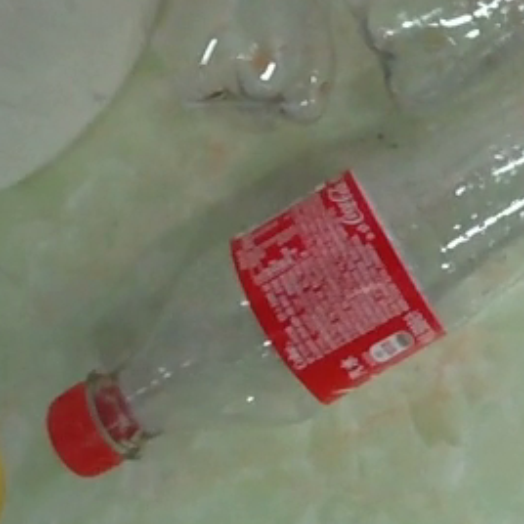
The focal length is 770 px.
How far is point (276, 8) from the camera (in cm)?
28.2
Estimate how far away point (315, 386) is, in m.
0.235
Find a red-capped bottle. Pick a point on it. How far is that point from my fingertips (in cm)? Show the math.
Where the fingertips would meet: at (378, 409), depth ≈ 9.5 cm
Red-capped bottle: at (341, 290), depth ≈ 22.4 cm
Forward = object depth - fingertip depth = 22.4 - 9.5 = 12.9 cm
Right of the fingertips ≈ -0.9 cm
Down from the fingertips ≈ 0.5 cm
Total distance = sqrt(forward^2 + right^2 + down^2) = sqrt(12.9^2 + (-0.9)^2 + 0.5^2) = 12.9 cm
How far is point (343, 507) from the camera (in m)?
0.268
